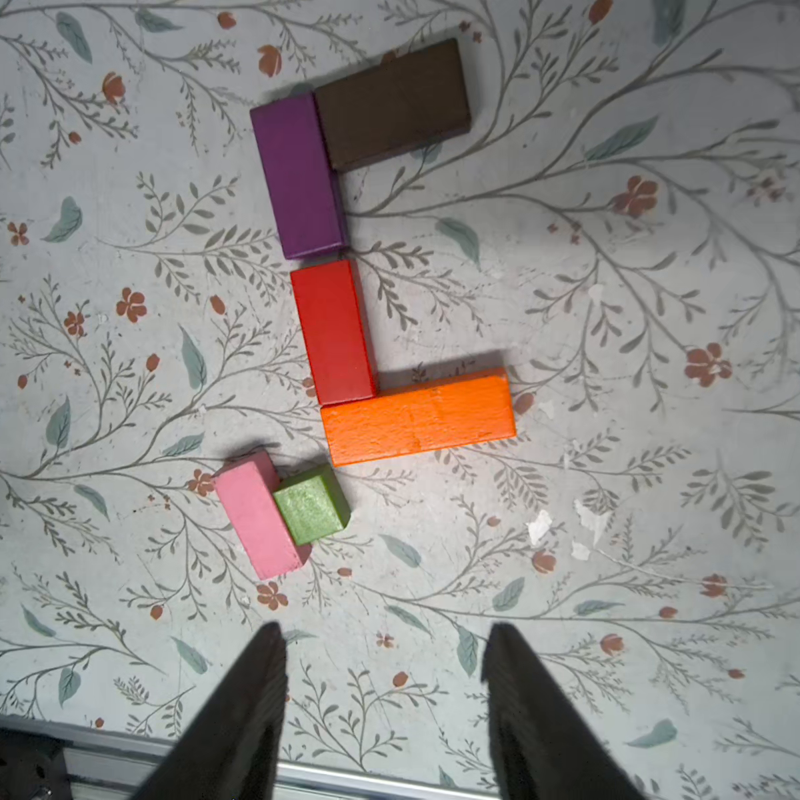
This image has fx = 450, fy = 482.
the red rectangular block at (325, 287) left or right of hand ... Left.
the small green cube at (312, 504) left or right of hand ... Left.
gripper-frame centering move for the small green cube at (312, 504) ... 0.04 m to the left / 0.06 m down.
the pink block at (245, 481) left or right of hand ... Left.
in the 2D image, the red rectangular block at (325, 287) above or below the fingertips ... Above.
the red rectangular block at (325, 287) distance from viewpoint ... 0.20 m.
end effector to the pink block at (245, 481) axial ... 0.12 m.
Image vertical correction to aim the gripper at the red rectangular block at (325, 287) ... Up.
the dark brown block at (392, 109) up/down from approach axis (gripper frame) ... 0.10 m up.
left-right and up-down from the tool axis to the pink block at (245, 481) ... 0.08 m to the left / 0.05 m down.
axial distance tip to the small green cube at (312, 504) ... 0.12 m.
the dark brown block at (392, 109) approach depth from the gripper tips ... 0.15 m.
